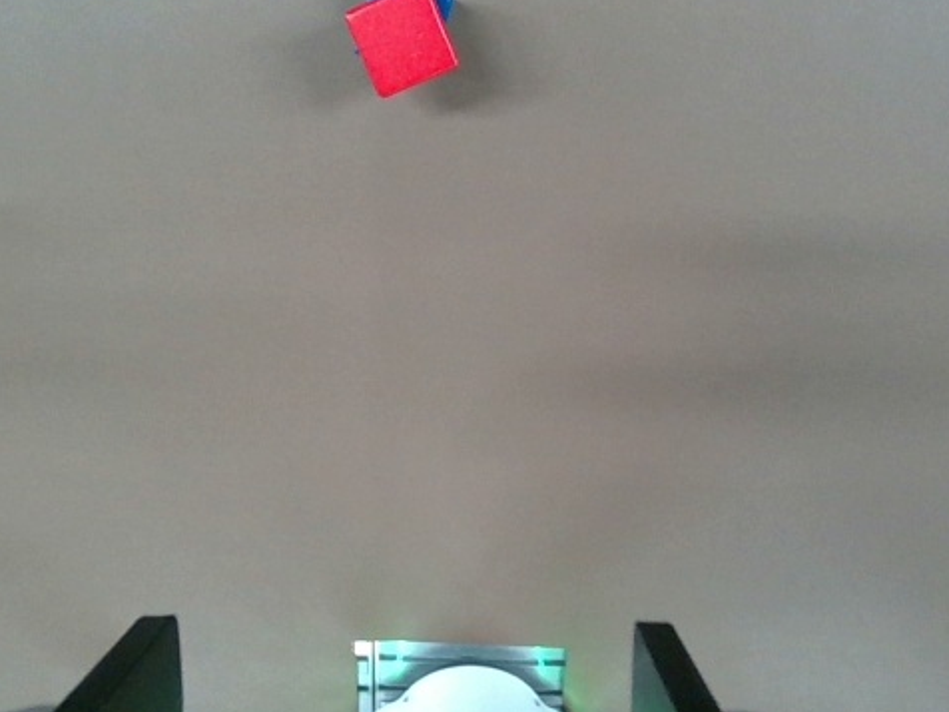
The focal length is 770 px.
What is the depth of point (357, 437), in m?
0.63
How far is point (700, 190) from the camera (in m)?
0.55
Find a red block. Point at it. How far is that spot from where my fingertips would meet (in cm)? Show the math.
Where the fingertips would meet: pixel (414, 641), depth ≈ 16.4 cm
Red block: pixel (401, 36), depth ≈ 42.7 cm
Ahead = object depth - fingertip depth = 42.7 - 16.4 = 26.3 cm
Right of the fingertips ≈ -2.5 cm
Down from the fingertips ≈ -23.9 cm
Distance = sqrt(ahead^2 + right^2 + down^2) = sqrt(26.3^2 + (-2.5)^2 + (-23.9)^2) = 35.6 cm
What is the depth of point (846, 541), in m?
0.67
